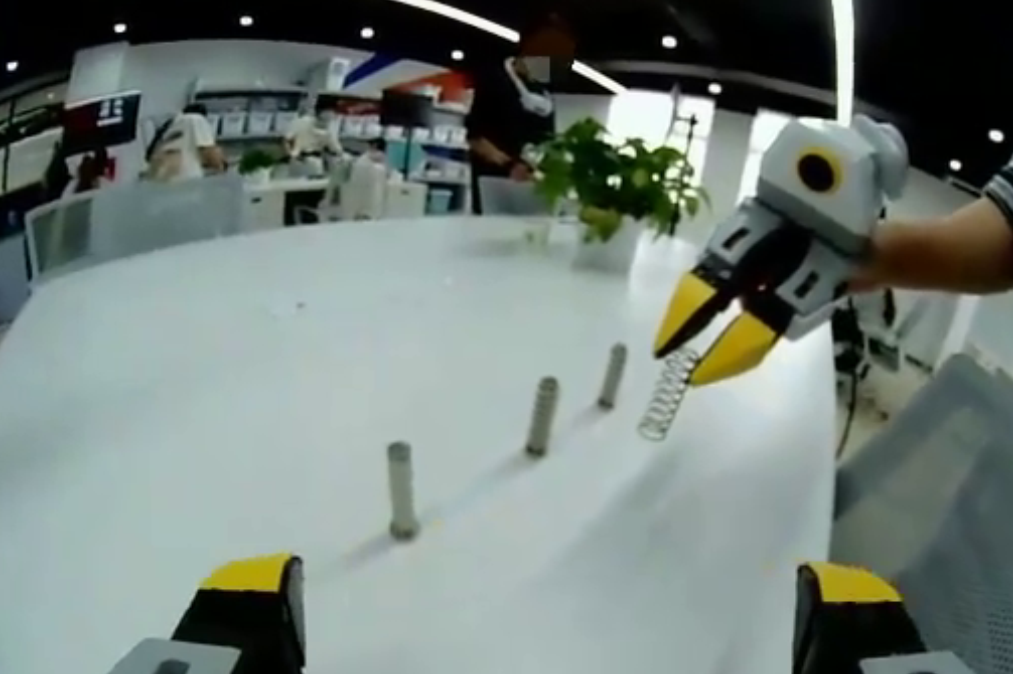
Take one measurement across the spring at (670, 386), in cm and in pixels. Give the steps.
Real size ≈ 5.1 cm
Opposite edges: (649, 439), (687, 348)
Apparent size = √((687 - 649)² + (439 - 348)²) = 99 px
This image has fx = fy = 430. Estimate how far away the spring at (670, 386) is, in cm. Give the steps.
Distance from the camera = focal length · real size / apparent size = 430 · 5.1 / 99 = 22.2 cm
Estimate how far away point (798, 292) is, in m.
0.202
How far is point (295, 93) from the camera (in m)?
3.340
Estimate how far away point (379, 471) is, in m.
0.246
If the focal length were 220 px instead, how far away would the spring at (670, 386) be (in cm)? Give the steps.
Distance from the camera = focal length · real size / apparent size = 220 · 5.1 / 99 = 11.3 cm
